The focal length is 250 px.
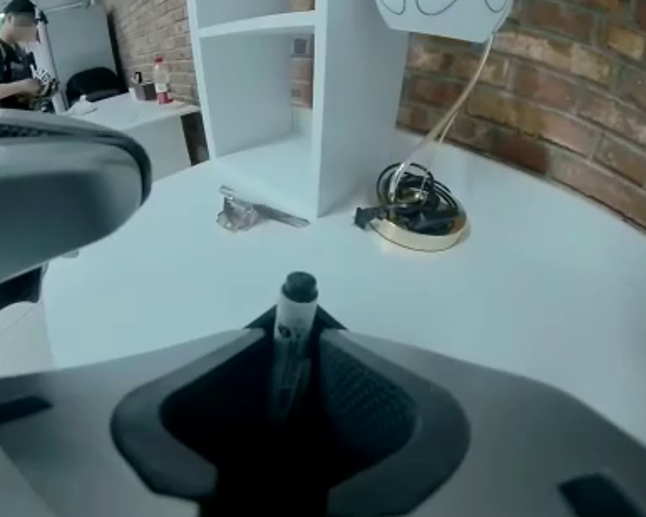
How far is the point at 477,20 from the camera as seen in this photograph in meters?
0.127

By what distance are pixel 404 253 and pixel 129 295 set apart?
334mm

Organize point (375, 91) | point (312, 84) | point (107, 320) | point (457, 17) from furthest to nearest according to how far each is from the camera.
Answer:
point (312, 84), point (375, 91), point (107, 320), point (457, 17)

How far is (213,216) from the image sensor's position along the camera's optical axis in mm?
347

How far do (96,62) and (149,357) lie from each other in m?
2.500

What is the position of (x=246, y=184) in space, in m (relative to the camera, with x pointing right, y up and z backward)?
(-0.129, 0.123, -0.401)

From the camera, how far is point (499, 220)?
0.382m

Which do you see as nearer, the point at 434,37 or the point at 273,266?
the point at 273,266

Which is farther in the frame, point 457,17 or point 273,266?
point 273,266

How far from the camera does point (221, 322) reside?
0.238m

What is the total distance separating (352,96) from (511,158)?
0.336 metres

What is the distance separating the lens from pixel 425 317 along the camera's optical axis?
259 mm

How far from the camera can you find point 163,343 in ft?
0.704

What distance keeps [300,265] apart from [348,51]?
254 mm

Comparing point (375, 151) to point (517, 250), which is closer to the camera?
point (517, 250)

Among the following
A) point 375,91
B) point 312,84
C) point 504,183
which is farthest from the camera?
point 312,84

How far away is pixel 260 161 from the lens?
1.485 ft

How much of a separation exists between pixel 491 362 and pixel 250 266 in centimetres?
27.2

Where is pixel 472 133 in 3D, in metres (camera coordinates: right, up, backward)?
(0.290, 0.223, -0.407)

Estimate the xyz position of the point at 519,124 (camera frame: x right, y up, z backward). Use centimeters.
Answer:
(35.1, 21.3, -34.5)

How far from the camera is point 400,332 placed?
24.7 centimetres

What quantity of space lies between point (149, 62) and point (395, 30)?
1.595 m

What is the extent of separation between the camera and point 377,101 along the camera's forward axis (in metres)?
0.323
